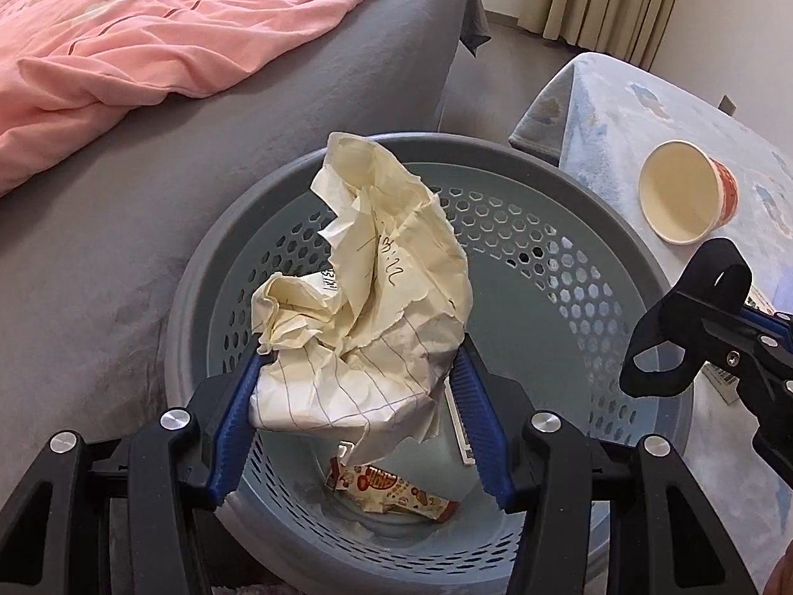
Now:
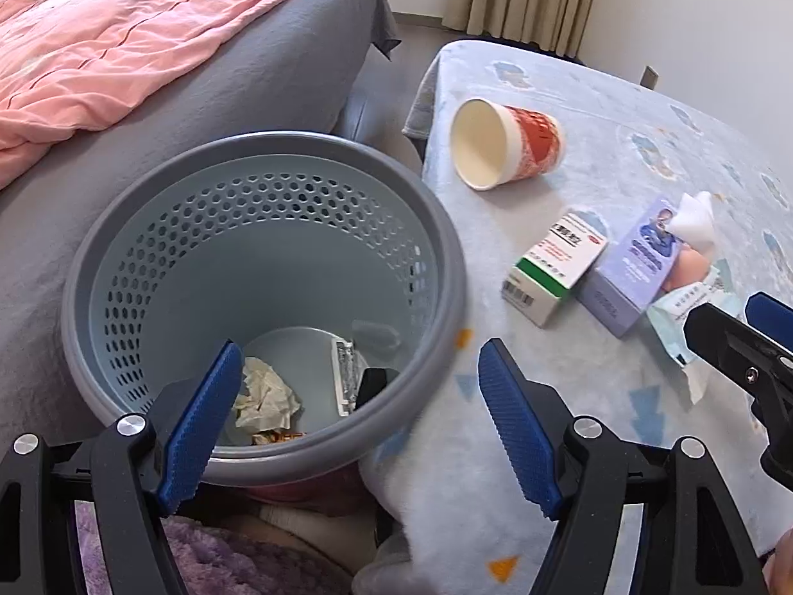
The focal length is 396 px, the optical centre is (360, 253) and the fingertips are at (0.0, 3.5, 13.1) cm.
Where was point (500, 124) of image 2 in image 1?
[713, 180]
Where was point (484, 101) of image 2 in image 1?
[689, 146]
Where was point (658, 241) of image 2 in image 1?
out of view
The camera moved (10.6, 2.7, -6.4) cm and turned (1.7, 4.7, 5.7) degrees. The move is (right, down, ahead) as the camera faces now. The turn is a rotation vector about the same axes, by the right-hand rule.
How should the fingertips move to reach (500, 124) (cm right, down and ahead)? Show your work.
Same point in image 1: (713, 180)
Lens distortion: too large to triangulate
Estimated depth ≈ 26.3 cm
Right of the camera ≈ 10.1 cm
Down from the camera ≈ -9.3 cm
From the fingertips = (right, down, depth) − fingertips = (10.1, -9.3, 26.3) − (0.0, 3.5, 13.1) = (10.1, -12.8, 13.2) cm
Between the fingers? no
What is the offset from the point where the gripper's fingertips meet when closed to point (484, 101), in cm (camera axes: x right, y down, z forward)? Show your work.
Same point in image 1: (689, 146)
Lens distortion: too large to triangulate
Estimated depth ≈ 26.7 cm
Right of the camera ≈ 9.2 cm
Down from the camera ≈ -11.2 cm
From the fingertips = (right, down, depth) − fingertips = (9.2, -11.2, 26.7) − (0.0, 3.5, 13.1) = (9.2, -14.7, 13.6) cm
Between the fingers? no
